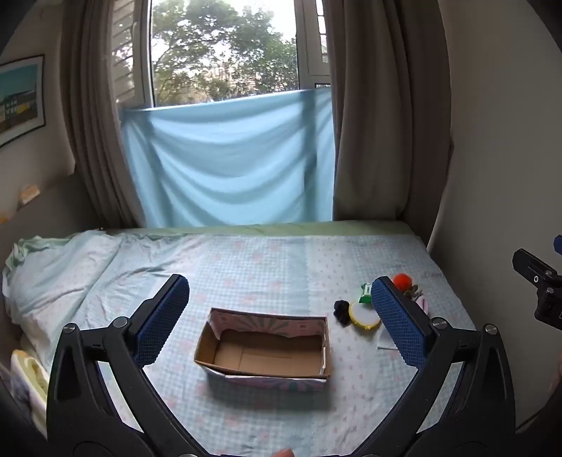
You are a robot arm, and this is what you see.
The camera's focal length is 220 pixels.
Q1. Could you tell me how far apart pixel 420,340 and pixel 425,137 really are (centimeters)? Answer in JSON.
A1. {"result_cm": 102.4}

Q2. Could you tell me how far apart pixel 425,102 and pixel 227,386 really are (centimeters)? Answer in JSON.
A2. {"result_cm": 126.6}

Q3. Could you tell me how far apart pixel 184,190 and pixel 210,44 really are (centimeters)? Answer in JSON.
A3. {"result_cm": 88.5}

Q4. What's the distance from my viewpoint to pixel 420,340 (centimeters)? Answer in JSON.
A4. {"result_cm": 6.1}

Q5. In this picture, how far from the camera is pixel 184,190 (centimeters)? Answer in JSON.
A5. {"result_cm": 124.1}

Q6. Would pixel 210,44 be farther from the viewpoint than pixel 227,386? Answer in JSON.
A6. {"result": true}

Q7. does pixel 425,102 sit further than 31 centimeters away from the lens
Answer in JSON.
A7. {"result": true}

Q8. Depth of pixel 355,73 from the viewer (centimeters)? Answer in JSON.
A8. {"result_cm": 69.3}

